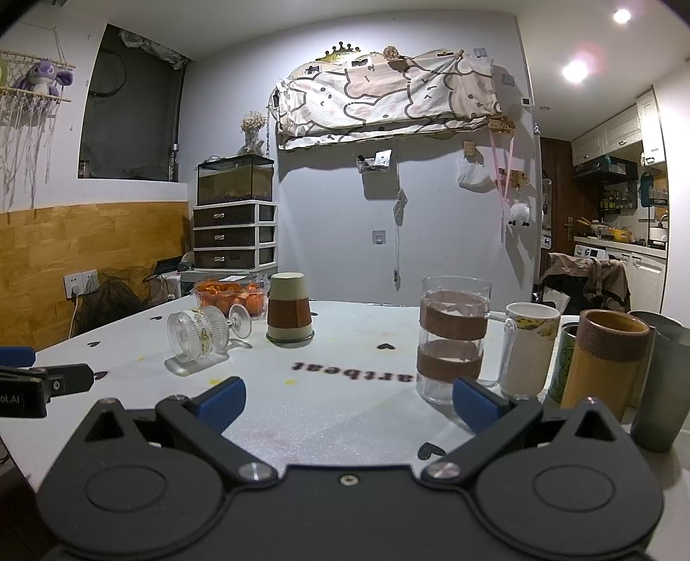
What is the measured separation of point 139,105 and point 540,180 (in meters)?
1.911

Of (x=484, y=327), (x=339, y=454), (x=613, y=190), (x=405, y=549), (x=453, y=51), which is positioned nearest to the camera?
(x=405, y=549)

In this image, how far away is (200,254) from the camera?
1295 millimetres

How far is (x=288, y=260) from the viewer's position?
1437 mm

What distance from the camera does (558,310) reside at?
1100 mm

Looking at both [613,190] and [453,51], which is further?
[613,190]

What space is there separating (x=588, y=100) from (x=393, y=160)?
1859mm

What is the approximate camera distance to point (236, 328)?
54.1 cm

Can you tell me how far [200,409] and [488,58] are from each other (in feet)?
4.918

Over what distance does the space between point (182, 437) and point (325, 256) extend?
52.84 inches

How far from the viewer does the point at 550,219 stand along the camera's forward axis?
2878 millimetres

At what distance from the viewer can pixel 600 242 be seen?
2.147 m

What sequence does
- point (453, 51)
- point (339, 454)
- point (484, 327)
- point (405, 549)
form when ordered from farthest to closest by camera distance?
point (453, 51) → point (484, 327) → point (339, 454) → point (405, 549)

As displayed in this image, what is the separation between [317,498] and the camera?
0.049m

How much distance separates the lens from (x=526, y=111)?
1.009 m

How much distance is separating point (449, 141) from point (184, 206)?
1337 mm

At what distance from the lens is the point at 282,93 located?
1.224m

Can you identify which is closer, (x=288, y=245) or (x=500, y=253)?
(x=500, y=253)

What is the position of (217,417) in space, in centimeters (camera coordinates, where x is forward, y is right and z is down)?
(10.2, -4.8, 4.2)

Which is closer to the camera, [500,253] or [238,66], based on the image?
[500,253]

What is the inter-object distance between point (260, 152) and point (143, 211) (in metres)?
0.617

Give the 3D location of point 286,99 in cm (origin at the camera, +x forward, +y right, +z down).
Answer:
(122.5, -29.9, -90.6)

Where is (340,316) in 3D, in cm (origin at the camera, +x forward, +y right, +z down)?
(65.3, -2.4, 3.4)
